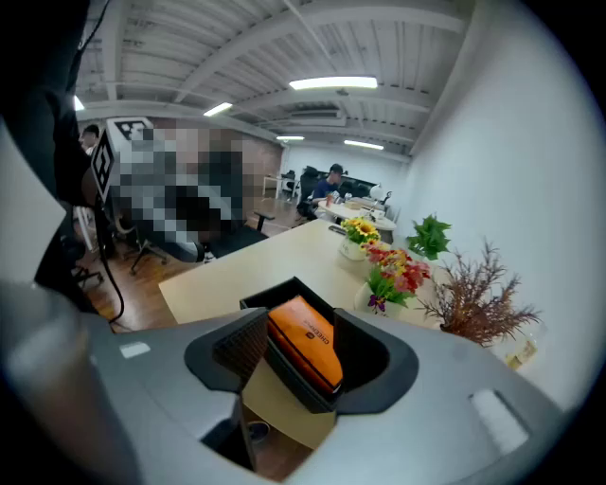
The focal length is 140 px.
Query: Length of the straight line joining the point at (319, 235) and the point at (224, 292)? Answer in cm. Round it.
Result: 55 cm
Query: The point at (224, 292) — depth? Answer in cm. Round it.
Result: 32 cm
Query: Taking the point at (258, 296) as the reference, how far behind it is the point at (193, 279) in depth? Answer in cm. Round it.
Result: 8 cm
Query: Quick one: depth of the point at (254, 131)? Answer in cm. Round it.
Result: 392 cm
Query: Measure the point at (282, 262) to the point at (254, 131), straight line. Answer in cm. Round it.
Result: 522 cm
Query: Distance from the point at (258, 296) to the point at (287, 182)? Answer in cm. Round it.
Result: 562 cm
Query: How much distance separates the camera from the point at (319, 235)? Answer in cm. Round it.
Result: 76 cm
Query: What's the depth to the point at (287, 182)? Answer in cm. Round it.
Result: 534 cm
